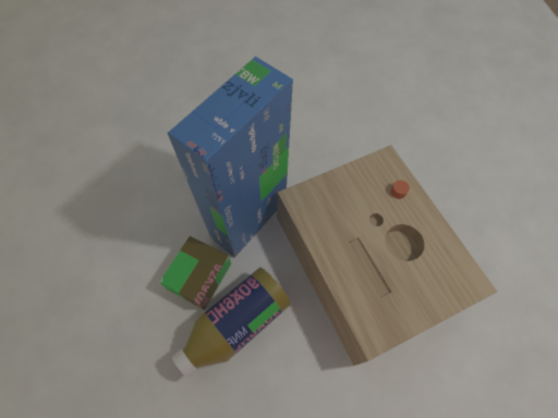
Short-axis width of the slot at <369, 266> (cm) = 1.3 cm
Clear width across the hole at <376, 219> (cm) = 1.7 cm
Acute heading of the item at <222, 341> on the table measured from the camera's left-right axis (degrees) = 41°
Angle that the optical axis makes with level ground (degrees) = 65°
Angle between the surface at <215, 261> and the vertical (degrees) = 89°
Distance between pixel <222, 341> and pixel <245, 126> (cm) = 23.2 cm
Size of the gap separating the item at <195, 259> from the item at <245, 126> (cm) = 0.9 cm
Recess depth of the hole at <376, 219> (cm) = 1.1 cm
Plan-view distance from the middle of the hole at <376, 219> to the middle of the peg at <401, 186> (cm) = 4.8 cm
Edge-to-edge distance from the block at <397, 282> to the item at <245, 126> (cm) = 0.7 cm
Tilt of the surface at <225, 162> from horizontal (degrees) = 90°
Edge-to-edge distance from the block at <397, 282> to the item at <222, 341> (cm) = 3.8 cm
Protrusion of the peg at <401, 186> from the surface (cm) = 1.3 cm
